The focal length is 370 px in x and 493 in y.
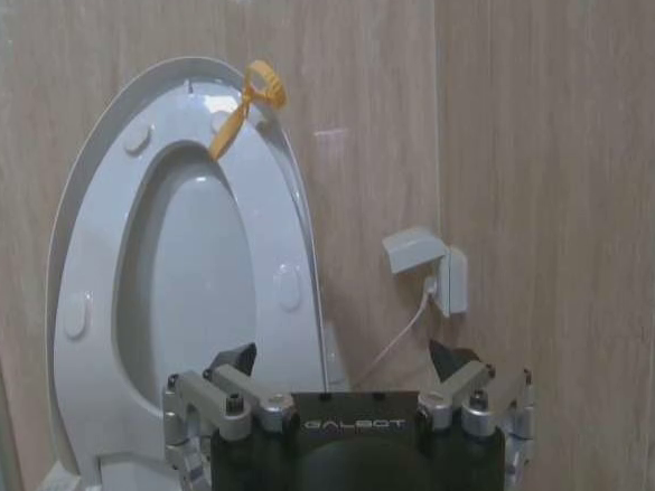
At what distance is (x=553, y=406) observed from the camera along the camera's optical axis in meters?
0.441

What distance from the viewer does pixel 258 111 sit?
1.760ft

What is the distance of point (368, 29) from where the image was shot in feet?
2.551

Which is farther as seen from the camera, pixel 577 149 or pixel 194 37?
pixel 194 37

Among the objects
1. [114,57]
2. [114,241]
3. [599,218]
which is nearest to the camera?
[599,218]

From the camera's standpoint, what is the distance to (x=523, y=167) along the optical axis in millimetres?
482

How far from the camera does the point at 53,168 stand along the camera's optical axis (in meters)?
0.790

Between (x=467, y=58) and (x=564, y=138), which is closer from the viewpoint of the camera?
(x=564, y=138)

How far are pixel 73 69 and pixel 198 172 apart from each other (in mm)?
456

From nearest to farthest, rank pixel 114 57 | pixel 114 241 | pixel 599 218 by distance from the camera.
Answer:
pixel 599 218 < pixel 114 241 < pixel 114 57

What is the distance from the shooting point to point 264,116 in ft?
1.762

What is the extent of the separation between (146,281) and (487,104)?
0.569 metres

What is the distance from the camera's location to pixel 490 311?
23.23 inches

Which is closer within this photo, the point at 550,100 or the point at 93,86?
the point at 550,100

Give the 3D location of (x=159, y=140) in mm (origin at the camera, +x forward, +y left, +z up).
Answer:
(540, 250, 117)

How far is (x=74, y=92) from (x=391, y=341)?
80.6 cm

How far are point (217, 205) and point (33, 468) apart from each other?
2.253ft

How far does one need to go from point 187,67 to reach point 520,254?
1.771ft

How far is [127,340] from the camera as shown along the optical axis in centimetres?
53.4

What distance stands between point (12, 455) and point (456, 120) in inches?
42.82

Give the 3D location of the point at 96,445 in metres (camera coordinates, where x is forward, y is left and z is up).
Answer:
(0.510, 0.324, -0.211)

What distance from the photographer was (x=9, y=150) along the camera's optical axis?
0.786 meters

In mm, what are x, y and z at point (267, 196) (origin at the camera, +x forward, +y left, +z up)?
(513, 85, 52)
